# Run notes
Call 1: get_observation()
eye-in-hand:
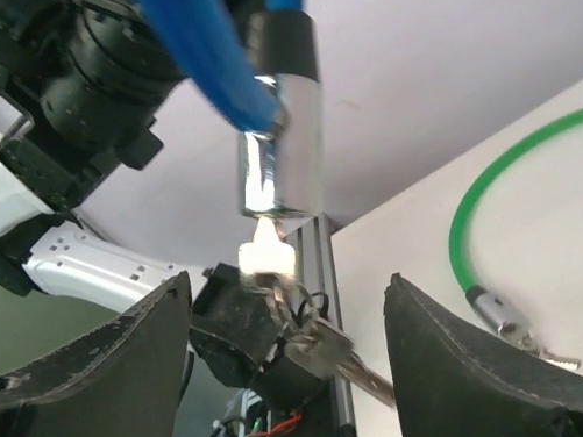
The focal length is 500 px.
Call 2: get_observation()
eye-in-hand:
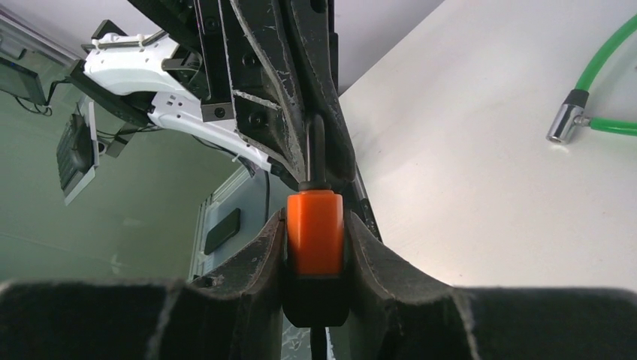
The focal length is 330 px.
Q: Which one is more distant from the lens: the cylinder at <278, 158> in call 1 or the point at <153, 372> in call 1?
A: cylinder at <278, 158> in call 1
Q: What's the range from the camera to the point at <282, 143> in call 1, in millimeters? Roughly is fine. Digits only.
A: 137
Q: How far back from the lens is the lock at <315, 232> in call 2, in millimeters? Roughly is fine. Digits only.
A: 110
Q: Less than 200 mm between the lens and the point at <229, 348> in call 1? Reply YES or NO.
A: NO
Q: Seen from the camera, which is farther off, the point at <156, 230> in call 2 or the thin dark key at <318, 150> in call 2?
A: point at <156, 230> in call 2
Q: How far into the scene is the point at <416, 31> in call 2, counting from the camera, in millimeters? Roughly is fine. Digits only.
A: 642
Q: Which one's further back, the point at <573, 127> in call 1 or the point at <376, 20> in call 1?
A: point at <376, 20> in call 1
